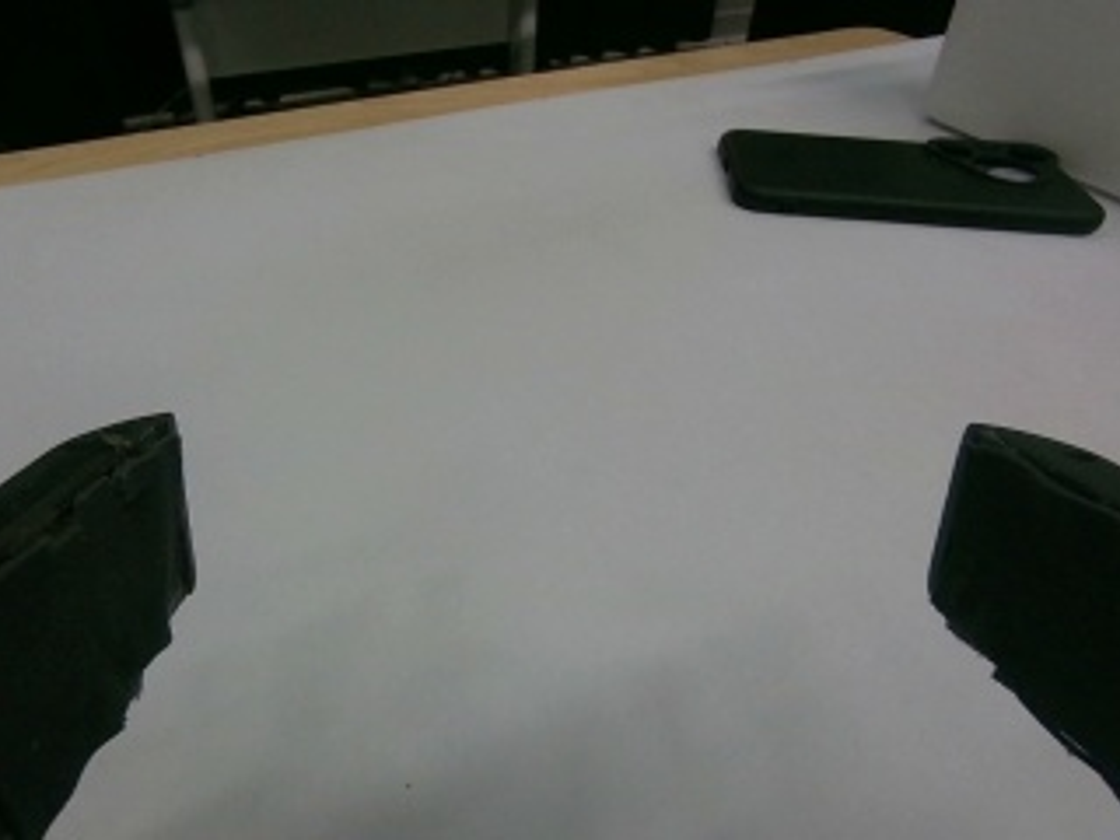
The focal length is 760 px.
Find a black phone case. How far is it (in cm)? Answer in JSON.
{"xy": [939, 183], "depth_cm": 35.1}
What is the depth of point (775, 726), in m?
0.16
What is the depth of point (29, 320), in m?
0.27
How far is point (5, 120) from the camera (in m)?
1.57
